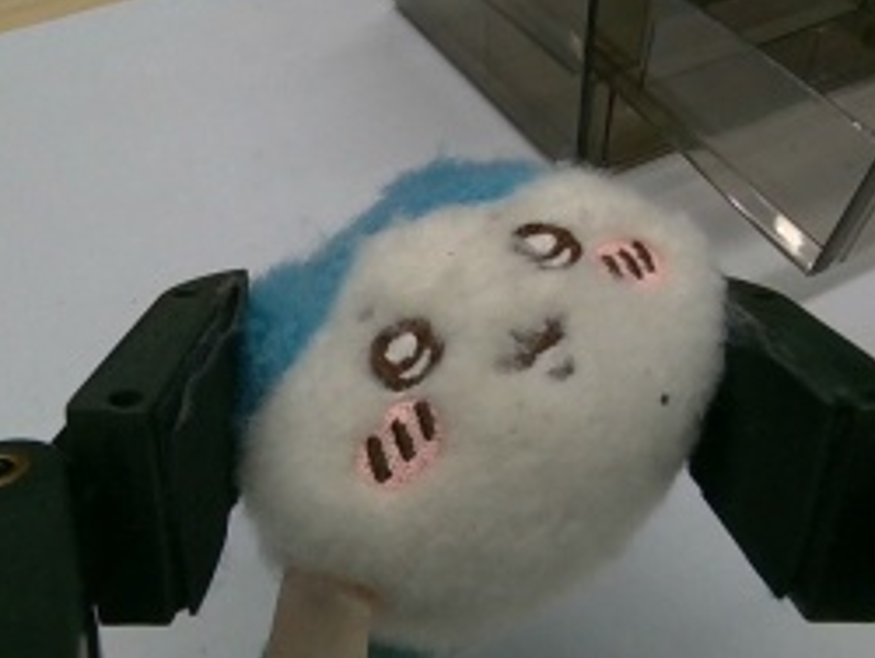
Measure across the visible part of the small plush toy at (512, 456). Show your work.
Real span ≈ 4.9 cm
Opposite edges: (246, 443), (680, 465)
Apparent span = sqrt((680 - 246)^2 + (465 - 443)^2) = 435 px
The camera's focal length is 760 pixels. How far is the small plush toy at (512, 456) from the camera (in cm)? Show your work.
Distance from the camera = focal length * real span / apparent span = 760 * 4.9 / 435 = 8.6 cm
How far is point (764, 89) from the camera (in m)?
0.15
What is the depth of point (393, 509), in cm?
7.8
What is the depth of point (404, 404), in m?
0.08
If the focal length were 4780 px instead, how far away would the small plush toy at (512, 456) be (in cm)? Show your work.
Distance from the camera = focal length * real span / apparent span = 4780 * 4.9 / 435 = 53.8 cm
